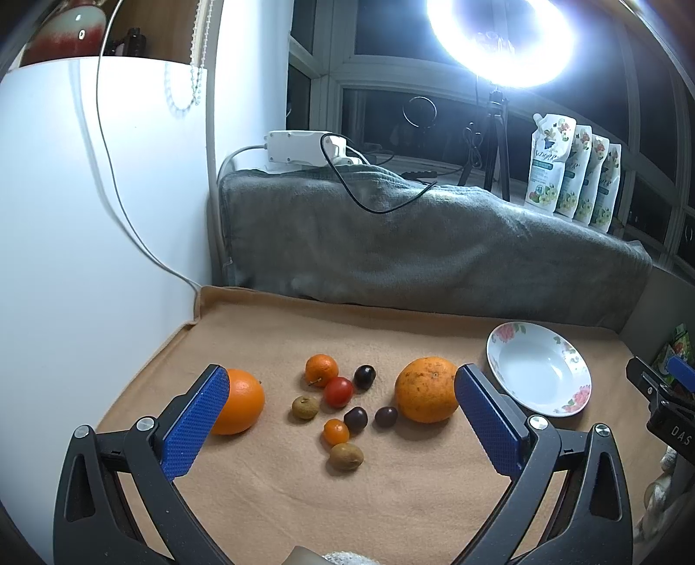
Q1. For the tan cloth seen at (264,491) to reach the red tomato seen at (339,391), which depth direction relative to the camera is needed: farther or closer? Answer in JSON.
A1. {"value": "farther"}

Q2. Quick check: is the red tomato seen at (339,391) less than 0.01 meters wide? Answer in JSON.
A2. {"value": false}

Q3. From the red tomato seen at (339,391), in which camera directions and by how much does the smooth orange seen at (244,405) lie? Left/right, up/down, forward/back please. In m, please. Roughly is fine. Count right and down and forward as positive. Answer in JSON.
A3. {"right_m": -0.09, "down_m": 0.00, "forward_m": -0.04}

Q4. To place the red tomato seen at (339,391) at the tan cloth seen at (264,491), would a person move it down or up in the picture? Answer in JSON.
A4. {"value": "down"}

